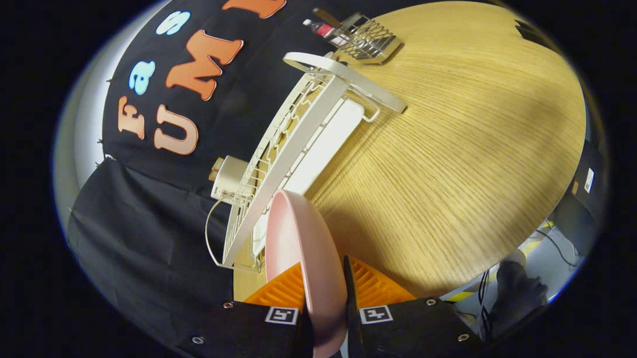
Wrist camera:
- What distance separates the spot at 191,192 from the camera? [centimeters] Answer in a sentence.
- The spot at 191,192 is at a depth of 97 cm.
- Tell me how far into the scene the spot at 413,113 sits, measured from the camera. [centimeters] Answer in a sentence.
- From the viewpoint of this photo, the spot at 413,113 is 15 cm away.
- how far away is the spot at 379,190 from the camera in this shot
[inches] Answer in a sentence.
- The distance between the lens and the spot at 379,190 is 6 in.
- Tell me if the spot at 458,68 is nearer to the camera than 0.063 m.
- no
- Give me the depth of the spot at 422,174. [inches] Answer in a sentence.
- In this image, the depth of the spot at 422,174 is roughly 5 in.
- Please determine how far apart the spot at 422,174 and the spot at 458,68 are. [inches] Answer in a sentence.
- The straight-line distance between the spot at 422,174 and the spot at 458,68 is 5 in.
